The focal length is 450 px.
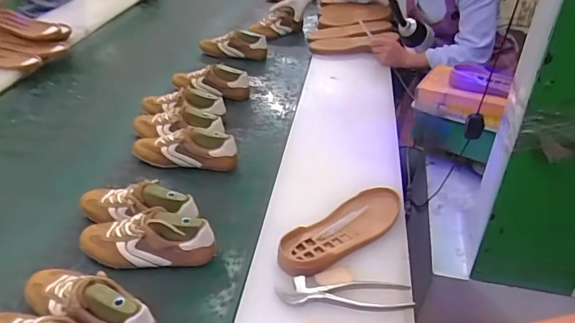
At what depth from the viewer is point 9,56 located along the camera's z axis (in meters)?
1.46

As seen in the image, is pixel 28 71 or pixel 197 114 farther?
pixel 28 71

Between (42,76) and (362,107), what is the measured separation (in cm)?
100.7

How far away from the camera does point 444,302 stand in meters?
0.83

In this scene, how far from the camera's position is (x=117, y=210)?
32.27 inches

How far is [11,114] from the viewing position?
123.4 cm

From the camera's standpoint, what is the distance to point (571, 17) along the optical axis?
1.738 feet

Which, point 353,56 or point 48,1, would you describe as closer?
point 353,56

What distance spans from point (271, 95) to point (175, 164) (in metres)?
0.43

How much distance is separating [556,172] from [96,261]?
2.488 feet

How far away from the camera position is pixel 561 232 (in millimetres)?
713

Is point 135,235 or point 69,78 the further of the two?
point 69,78

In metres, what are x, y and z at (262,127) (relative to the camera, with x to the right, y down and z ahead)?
(-0.065, -0.088, 1.158)

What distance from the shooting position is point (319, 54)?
1463mm

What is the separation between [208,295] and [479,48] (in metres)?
0.99

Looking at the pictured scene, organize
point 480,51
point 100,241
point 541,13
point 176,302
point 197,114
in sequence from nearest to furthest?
1. point 541,13
2. point 176,302
3. point 100,241
4. point 197,114
5. point 480,51

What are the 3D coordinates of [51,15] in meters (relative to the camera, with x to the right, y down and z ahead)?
(-1.039, -0.642, 1.968)

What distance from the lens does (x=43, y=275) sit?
2.373 ft

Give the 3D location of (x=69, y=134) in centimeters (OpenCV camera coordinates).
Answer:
(-58.4, -7.2, 119.4)

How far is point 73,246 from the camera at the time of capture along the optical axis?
2.648 ft

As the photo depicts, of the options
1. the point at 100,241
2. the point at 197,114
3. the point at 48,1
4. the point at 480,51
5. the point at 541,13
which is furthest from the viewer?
the point at 48,1

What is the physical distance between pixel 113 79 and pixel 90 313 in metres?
1.03

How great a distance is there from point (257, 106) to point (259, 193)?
0.37 metres
